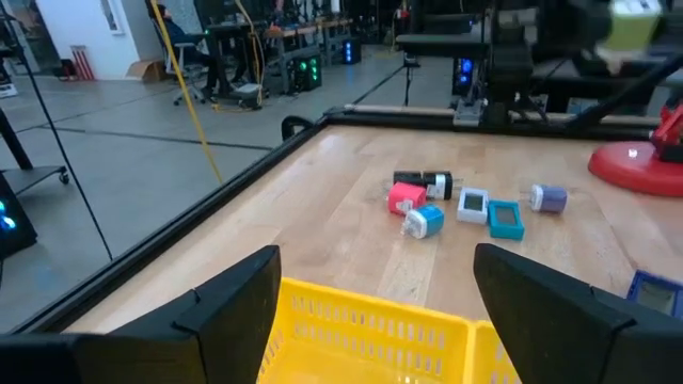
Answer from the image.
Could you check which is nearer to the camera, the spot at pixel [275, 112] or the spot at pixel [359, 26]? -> spot at pixel [275, 112]
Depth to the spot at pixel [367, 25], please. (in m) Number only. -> 5.76
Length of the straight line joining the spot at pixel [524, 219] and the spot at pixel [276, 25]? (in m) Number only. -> 4.81
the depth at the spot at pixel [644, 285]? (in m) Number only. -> 0.30
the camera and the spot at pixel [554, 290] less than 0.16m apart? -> yes
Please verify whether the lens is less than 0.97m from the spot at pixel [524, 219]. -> yes
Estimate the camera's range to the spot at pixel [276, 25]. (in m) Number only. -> 4.52
